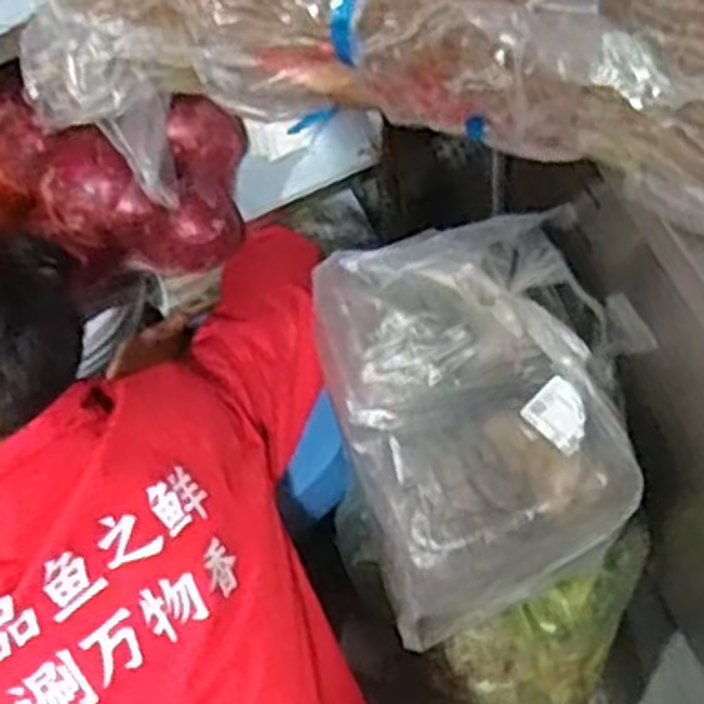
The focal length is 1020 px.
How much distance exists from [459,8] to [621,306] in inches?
14.60

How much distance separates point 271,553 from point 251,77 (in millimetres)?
395

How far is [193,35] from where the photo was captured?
776mm

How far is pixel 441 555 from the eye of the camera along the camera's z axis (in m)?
0.926

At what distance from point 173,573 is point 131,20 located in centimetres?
41.8

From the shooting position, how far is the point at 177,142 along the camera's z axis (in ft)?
3.620

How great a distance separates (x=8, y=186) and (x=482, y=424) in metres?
0.603

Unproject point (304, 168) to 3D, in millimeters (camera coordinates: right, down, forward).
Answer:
(-56, -218, 1250)

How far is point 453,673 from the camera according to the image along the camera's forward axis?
107.0 cm

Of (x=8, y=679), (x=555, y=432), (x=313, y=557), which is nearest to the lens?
(x=8, y=679)

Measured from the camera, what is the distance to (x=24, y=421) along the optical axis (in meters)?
0.801

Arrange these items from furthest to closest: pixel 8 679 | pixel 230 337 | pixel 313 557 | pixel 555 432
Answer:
1. pixel 313 557
2. pixel 230 337
3. pixel 555 432
4. pixel 8 679

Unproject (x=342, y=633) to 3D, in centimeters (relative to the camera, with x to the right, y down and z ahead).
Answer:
(-1.1, 33.8, 119.7)

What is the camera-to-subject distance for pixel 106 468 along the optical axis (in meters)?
0.798

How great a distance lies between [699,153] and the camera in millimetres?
650

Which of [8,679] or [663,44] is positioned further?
[8,679]

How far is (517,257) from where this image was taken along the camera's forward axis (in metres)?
1.020

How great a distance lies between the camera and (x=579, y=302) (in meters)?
1.011

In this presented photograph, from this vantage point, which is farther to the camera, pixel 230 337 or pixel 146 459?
pixel 230 337

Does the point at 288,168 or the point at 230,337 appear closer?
the point at 230,337

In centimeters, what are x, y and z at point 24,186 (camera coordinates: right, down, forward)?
(-36.6, -18.3, 118.2)

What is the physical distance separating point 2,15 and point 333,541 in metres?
0.650

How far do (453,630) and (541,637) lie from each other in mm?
111
